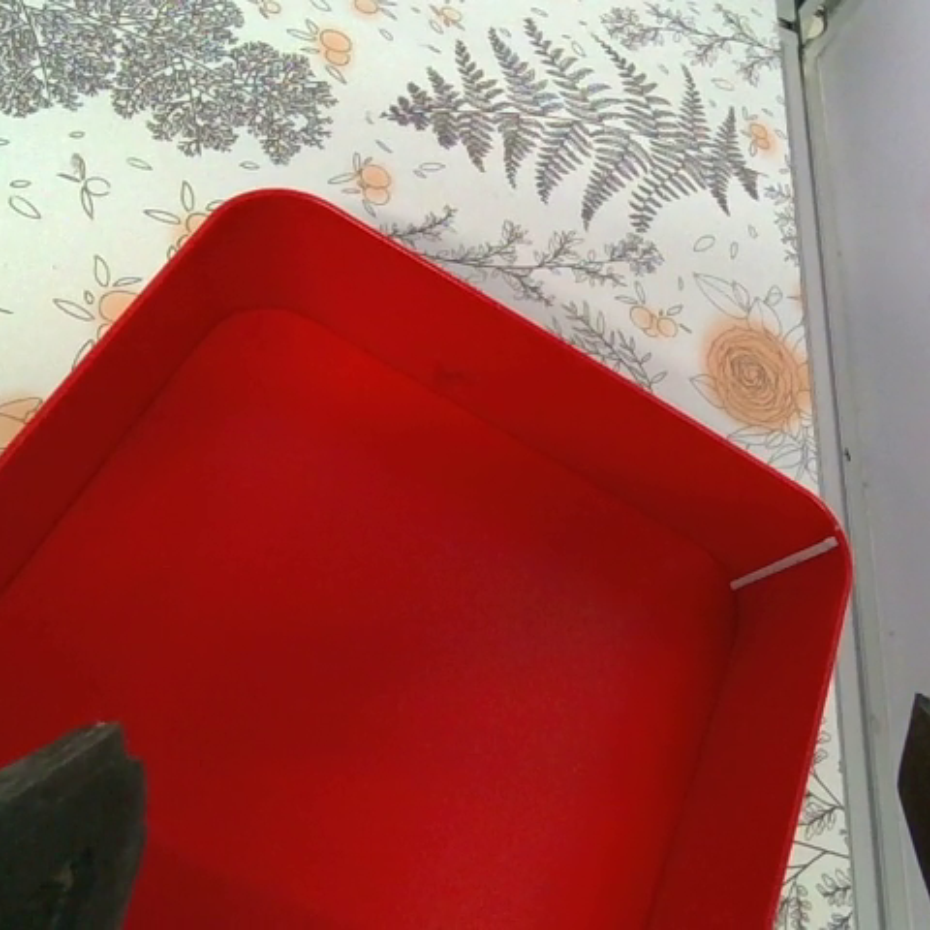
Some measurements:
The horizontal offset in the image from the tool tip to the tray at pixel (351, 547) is 53 millimeters to the left.
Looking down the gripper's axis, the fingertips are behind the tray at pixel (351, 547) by 128 millimeters.
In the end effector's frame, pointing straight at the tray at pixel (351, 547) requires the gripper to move down.
